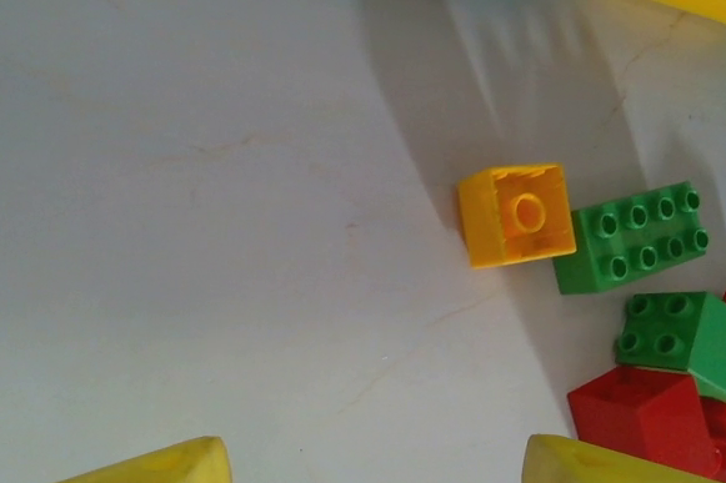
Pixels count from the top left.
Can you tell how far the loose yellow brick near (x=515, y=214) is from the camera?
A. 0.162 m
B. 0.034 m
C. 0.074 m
A
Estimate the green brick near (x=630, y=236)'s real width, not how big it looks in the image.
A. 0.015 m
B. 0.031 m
B
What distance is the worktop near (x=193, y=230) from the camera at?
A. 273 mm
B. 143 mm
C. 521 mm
B
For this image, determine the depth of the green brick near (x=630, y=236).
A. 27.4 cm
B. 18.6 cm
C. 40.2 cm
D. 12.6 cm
B
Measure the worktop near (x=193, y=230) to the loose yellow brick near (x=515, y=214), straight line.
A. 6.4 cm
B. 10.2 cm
B
